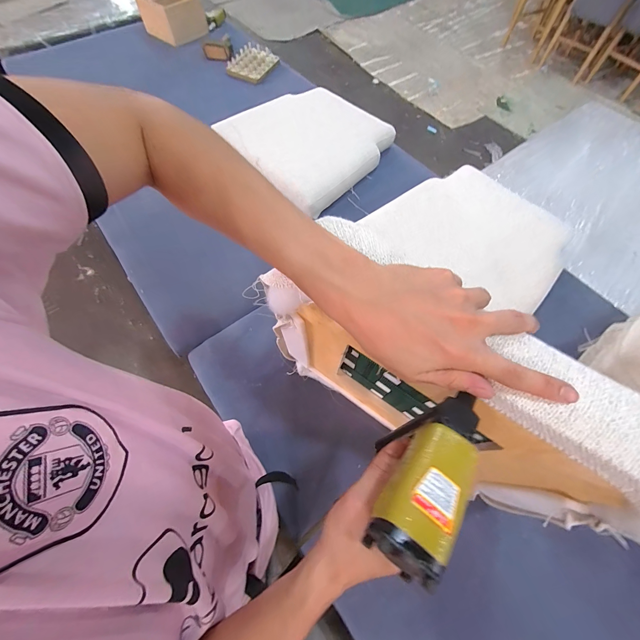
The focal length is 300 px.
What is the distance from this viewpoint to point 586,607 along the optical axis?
0.527 meters

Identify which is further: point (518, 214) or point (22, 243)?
point (518, 214)

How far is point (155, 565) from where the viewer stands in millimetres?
204

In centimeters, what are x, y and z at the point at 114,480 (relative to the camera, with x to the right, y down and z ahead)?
(-12.5, 9.8, 18.5)

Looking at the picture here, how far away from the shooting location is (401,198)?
89.8 centimetres

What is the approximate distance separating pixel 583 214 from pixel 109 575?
5.271ft

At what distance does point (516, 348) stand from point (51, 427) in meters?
0.311

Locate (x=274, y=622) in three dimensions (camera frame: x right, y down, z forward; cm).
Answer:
(-3.8, 24.9, 25.0)

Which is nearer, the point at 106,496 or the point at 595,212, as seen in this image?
the point at 106,496

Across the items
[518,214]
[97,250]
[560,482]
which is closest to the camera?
[560,482]

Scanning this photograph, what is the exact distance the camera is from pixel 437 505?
19.2 cm

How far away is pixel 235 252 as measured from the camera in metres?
0.772

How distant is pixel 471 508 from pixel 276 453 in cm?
41.0

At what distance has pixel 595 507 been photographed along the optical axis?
29.7 centimetres

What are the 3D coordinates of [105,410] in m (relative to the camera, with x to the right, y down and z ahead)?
(-0.136, 0.057, 0.192)

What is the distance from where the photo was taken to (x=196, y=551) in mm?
270

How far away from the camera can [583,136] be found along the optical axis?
1.345m

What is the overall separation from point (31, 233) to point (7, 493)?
5.38 inches

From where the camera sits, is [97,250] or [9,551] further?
[97,250]

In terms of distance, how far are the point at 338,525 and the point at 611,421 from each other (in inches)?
8.53

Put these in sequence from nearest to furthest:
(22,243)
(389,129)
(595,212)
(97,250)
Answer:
(22,243), (389,129), (595,212), (97,250)

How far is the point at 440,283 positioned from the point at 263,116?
1.085m

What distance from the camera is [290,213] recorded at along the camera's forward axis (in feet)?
0.784
